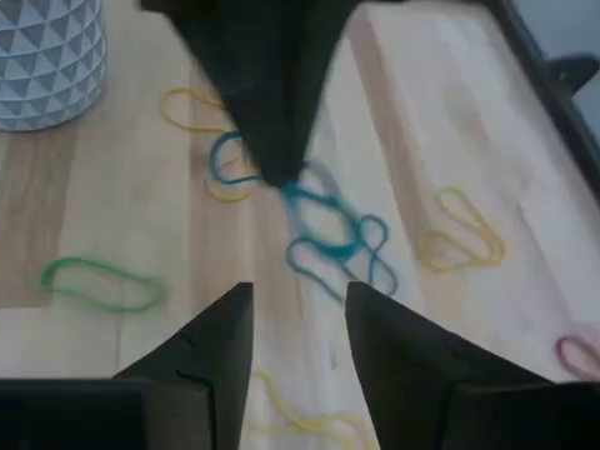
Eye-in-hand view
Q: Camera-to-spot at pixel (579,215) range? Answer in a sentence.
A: I'd say 41.9 centimetres.
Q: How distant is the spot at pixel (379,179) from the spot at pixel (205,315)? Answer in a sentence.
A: I'd say 30.6 centimetres.
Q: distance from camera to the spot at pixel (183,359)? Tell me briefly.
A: Depth: 6.3 centimetres.
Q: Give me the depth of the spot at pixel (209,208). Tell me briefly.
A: Maybe 30.6 centimetres.
